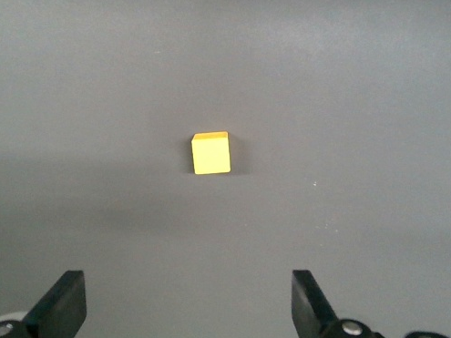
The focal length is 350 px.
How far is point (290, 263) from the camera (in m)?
0.581
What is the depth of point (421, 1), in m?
0.480
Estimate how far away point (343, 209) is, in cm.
55.4
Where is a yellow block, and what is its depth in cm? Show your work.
Position in the image: (211, 154)
Endpoints: (193, 154), (229, 151)
Apparent size = √((229 − 193)² + (154 − 151)²) = 36 px
Real size ≈ 4.9 cm
Distance from the camera = focal length × real size / apparent size = 350 × 4.9 / 36 = 47.6 cm
